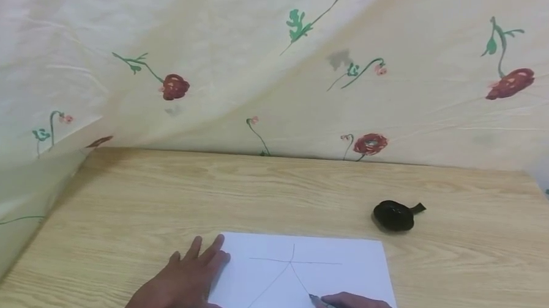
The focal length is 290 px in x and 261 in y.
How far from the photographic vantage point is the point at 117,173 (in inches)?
25.36

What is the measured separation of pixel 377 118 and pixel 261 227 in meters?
0.34

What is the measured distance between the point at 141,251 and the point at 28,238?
226 mm

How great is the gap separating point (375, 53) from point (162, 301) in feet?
1.73

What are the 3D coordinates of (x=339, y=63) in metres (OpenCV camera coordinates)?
(0.113, -0.176, 0.530)

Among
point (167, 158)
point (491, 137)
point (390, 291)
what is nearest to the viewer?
point (390, 291)

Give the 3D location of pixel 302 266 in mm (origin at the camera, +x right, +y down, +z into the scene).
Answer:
(48, 216, 492)

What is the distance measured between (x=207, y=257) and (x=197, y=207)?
0.14 meters

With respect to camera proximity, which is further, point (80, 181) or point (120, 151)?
point (120, 151)

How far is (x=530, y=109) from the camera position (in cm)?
54.2

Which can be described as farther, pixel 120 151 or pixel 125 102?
pixel 120 151

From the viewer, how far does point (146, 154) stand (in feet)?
2.30

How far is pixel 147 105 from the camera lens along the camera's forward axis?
599 millimetres

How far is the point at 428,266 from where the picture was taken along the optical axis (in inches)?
19.59

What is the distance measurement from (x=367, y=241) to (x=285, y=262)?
0.16m

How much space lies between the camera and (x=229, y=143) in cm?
70.1

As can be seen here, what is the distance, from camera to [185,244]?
51.9 cm

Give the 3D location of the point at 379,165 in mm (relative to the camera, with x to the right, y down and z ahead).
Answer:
(236, 30, 669)

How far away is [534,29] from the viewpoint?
460 millimetres

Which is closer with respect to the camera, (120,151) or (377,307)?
(377,307)

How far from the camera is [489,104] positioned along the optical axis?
1.801 feet

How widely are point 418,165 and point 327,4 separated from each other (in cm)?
42.1

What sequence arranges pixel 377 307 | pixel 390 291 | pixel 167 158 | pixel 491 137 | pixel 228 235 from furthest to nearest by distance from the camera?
pixel 167 158, pixel 491 137, pixel 228 235, pixel 390 291, pixel 377 307
